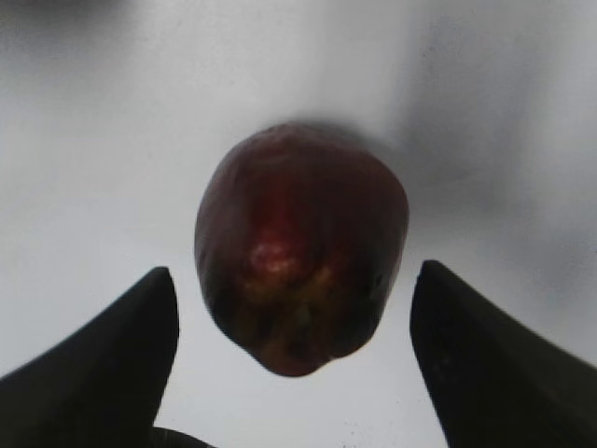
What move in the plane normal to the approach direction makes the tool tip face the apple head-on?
right: 0 cm, up: 1 cm
